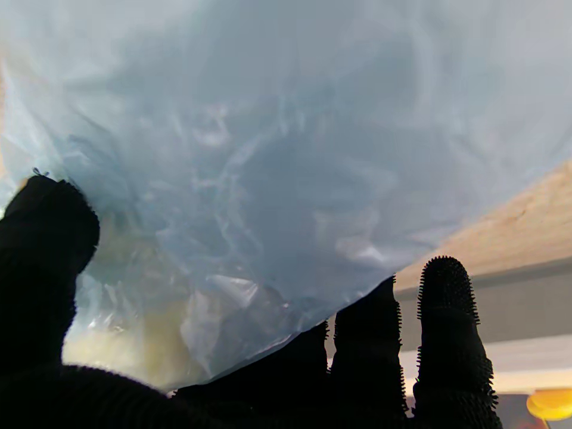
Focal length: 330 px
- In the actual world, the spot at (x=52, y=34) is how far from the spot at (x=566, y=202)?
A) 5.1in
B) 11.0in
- B)
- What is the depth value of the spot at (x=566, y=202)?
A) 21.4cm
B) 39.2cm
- A)
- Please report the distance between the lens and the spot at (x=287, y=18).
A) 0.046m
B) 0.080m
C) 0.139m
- B)
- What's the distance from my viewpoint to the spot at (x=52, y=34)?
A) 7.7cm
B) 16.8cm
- A)
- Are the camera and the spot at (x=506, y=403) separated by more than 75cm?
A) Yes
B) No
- B)
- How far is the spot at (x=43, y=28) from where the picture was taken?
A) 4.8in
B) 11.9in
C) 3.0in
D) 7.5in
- C)
